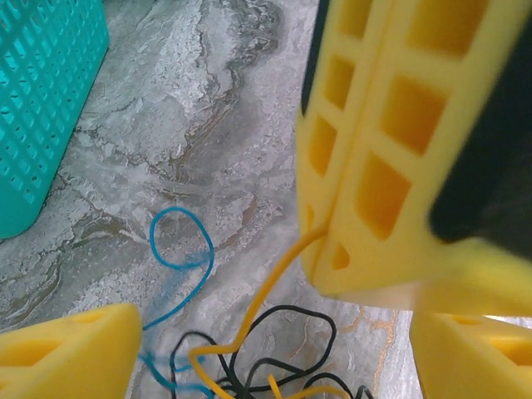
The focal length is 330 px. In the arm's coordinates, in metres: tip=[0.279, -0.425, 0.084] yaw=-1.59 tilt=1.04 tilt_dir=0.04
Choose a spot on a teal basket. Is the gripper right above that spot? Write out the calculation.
Teal basket: at (54, 41)
Spot straight below the gripper: (288, 355)
Gap right in the picture: about -0.131 m
Gap up in the picture: about 0.162 m
Picture right, in the arm's axes = (cos(yaw), sin(yaw)) = (cos(-1.59), sin(-1.59)) = (-0.019, -1.000)
Picture up, in the arm's axes = (-sin(yaw), cos(yaw)) = (1.000, -0.019)
Move = gap right * picture right + gap up * picture up = -0.131 * (-0.019, -1.000) + 0.162 * (1.000, -0.019) = (0.164, 0.128) m
New position = tip + move = (0.279, -0.425) + (0.164, 0.128) = (0.443, -0.297) m
Length of the move = sqrt(0.164^2 + 0.128^2) = 0.208 m
Lined up (within 0.02 m)? 0.208 >= 0.02, so no
